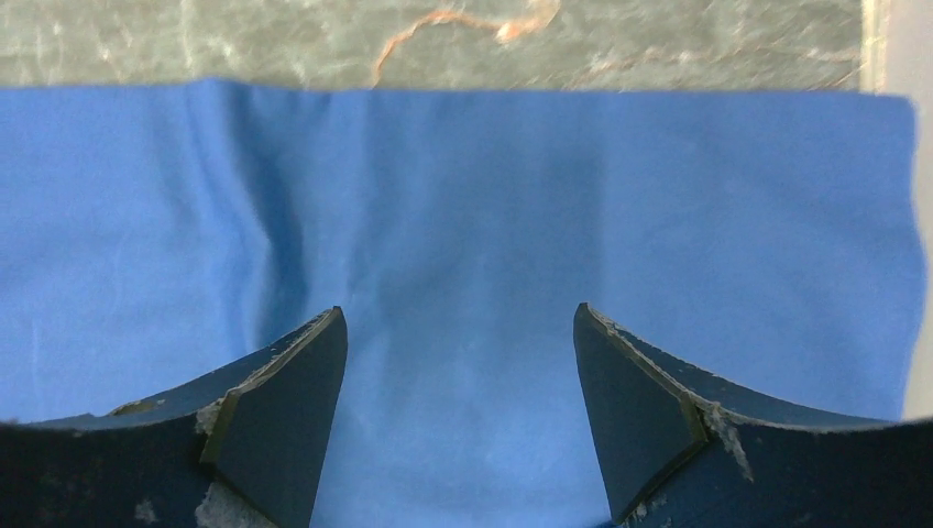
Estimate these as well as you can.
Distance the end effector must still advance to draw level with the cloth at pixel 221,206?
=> around 4.9 centimetres
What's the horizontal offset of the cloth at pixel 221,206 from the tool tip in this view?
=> 9.0 centimetres to the left
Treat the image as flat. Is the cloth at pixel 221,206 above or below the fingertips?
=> above
